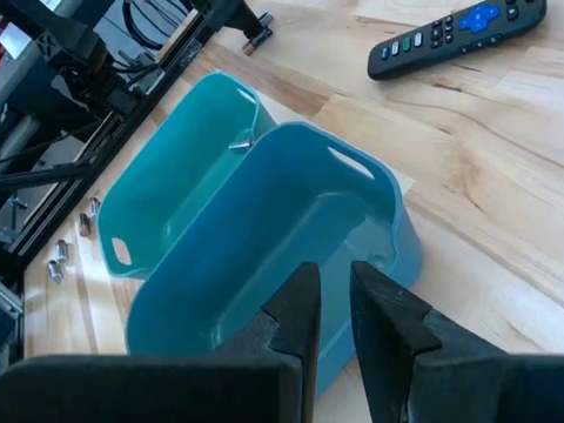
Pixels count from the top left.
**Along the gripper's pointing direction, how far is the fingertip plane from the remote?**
22.5 centimeters

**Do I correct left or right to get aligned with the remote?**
right

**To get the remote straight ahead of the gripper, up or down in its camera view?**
up

